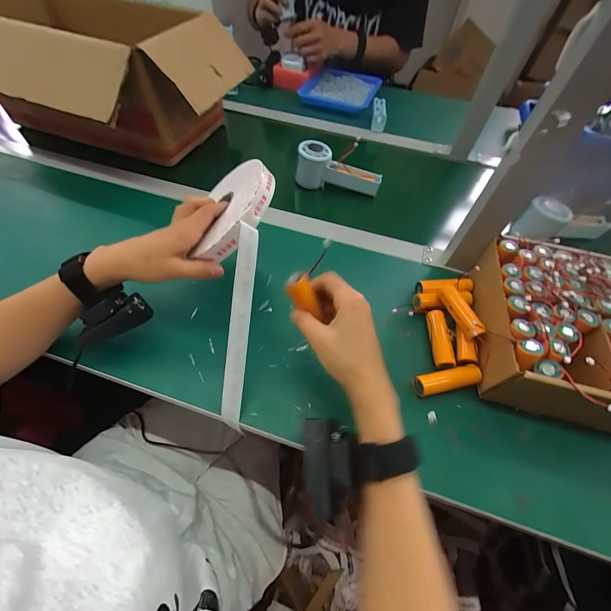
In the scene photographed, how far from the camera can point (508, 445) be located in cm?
29.6

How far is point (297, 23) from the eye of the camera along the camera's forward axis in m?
0.692

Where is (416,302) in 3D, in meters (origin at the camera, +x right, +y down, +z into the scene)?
(0.145, -0.003, 0.384)

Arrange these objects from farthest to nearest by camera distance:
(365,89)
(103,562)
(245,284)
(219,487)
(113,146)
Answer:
(365,89)
(113,146)
(219,487)
(245,284)
(103,562)

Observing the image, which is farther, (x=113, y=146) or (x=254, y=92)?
(x=254, y=92)

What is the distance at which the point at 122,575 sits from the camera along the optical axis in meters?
0.155

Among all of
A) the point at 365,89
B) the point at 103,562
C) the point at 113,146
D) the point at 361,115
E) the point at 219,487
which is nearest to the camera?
the point at 103,562

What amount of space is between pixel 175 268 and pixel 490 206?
363mm

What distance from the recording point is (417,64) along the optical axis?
75.84 inches

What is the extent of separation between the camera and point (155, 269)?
0.913ft

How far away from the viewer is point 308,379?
1.054 ft

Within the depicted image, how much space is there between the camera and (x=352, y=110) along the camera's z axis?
69.9 centimetres

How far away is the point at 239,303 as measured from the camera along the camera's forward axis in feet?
0.928

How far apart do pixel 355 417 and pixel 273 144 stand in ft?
2.467

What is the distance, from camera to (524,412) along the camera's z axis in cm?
31.3

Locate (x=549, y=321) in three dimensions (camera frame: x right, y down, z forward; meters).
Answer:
(0.248, 0.017, 0.299)

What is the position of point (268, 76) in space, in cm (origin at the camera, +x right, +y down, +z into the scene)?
(-9.9, -60.0, 78.9)

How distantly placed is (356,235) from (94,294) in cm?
36.9

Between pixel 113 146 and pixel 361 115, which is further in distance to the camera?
pixel 361 115

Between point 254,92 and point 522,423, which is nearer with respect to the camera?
point 522,423

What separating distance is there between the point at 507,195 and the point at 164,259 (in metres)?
0.378

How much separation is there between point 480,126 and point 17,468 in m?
0.804

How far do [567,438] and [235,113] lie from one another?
2.742 feet
